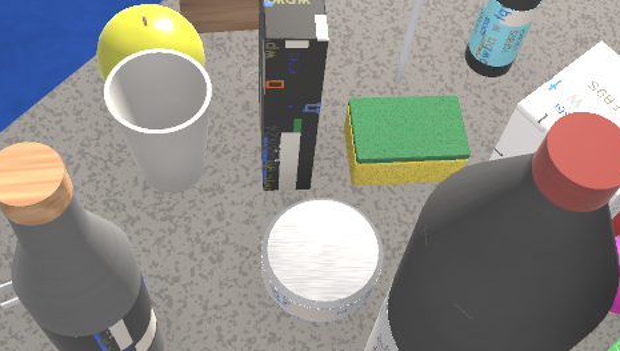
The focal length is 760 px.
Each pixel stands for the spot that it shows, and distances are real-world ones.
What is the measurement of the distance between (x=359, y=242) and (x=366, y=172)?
0.066 m

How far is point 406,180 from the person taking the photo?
0.587 metres

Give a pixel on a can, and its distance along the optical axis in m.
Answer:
(320, 259), 0.518 m

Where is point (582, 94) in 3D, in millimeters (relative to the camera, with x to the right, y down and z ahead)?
(143, -43, 390)

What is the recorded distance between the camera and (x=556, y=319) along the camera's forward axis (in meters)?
0.279

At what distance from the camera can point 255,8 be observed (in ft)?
2.097

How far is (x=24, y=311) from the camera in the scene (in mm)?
524

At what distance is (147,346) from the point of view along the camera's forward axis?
0.467 m

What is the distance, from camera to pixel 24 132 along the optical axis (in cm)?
59.5

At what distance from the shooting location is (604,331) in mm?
539

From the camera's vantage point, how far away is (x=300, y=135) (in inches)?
20.40

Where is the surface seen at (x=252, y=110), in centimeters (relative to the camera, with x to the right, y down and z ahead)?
(-4.6, -5.2, 61.9)

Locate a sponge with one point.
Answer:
(404, 139)

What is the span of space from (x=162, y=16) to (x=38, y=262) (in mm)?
266

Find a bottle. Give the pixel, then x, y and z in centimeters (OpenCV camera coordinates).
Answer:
(75, 271), at (-10.9, 4.5, 36.1)
